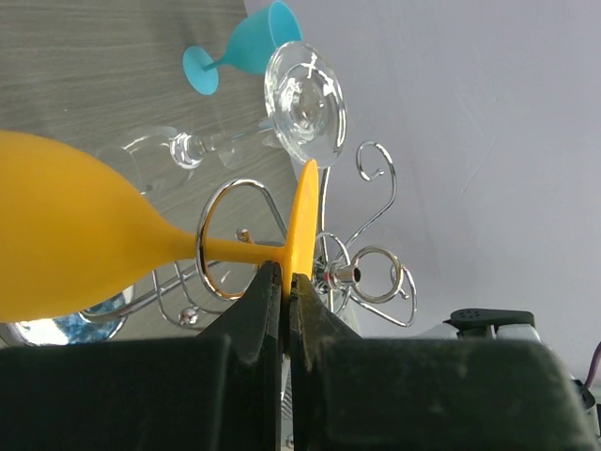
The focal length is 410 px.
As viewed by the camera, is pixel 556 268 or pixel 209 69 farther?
pixel 556 268

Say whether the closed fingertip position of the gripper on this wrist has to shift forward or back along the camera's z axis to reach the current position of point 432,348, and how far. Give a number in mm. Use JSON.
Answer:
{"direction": "back", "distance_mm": 116}

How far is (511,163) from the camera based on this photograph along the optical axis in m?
0.69

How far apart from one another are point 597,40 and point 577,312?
46.3 cm

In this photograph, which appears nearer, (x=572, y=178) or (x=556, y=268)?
(x=572, y=178)

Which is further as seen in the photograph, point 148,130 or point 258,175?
point 258,175

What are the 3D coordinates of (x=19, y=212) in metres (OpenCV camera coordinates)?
(-0.097, -0.004, 0.138)

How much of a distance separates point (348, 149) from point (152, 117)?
39.3 cm

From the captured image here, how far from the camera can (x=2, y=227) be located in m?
0.14

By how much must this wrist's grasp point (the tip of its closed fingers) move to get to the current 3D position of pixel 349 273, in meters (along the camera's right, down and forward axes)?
(0.035, 0.011, 0.103)

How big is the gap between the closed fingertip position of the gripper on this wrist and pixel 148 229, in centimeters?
5.7

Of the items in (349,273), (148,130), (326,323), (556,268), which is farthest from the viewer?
(556,268)

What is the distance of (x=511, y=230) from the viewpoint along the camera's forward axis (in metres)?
0.73

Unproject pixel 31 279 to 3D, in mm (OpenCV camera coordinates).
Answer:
(-95, 19, 141)

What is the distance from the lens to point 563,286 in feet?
2.41

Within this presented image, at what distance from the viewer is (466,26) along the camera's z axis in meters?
0.64

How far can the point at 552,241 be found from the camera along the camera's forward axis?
0.71 metres

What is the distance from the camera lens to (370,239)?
2.850 ft

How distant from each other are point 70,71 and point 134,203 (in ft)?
1.31

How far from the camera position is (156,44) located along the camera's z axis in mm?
570

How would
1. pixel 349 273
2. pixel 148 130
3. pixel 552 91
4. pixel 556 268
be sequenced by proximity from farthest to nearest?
pixel 556 268 → pixel 552 91 → pixel 148 130 → pixel 349 273

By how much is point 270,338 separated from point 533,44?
70.2cm

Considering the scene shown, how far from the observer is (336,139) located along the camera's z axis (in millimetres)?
242

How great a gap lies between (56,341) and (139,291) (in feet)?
0.38

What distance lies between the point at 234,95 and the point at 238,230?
0.24 meters

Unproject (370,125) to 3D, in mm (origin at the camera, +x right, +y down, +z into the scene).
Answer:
(132, -189, 769)

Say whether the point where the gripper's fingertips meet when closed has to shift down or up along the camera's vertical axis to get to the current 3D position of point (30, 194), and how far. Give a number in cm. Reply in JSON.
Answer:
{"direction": "up", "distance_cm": 3.0}
